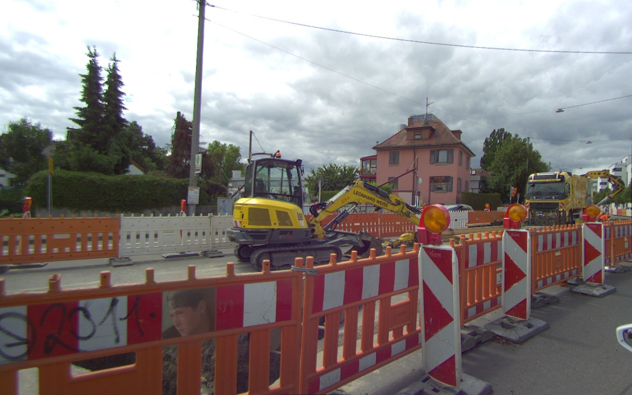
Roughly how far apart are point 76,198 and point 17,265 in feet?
27.9

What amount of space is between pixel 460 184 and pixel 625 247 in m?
30.3

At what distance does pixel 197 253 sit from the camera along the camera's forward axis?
8.87m

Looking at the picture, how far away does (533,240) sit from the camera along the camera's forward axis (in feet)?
16.4

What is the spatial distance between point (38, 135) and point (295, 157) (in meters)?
20.3

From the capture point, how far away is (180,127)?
1912 cm

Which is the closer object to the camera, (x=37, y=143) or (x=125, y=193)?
(x=125, y=193)

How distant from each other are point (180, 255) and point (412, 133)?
3368cm

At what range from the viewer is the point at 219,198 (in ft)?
55.9

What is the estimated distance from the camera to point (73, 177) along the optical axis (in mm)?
14062

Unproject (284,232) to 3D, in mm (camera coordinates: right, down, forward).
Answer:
(-763, 703, 7312)

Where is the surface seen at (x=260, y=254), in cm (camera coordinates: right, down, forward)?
(-123, 113, 689)

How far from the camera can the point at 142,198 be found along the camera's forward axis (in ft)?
50.5

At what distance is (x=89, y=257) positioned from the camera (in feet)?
24.6

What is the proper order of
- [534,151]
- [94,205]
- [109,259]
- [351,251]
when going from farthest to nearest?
[534,151] > [94,205] > [351,251] > [109,259]

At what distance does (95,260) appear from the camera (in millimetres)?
7763

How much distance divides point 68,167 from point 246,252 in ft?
39.7

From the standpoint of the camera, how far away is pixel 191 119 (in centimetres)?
1635

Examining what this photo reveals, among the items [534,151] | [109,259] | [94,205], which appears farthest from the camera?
[534,151]

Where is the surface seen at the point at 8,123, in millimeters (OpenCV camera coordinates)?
(-18660, -4439, 19515)

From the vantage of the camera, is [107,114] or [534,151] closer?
[107,114]

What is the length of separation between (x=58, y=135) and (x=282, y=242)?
67.1 feet
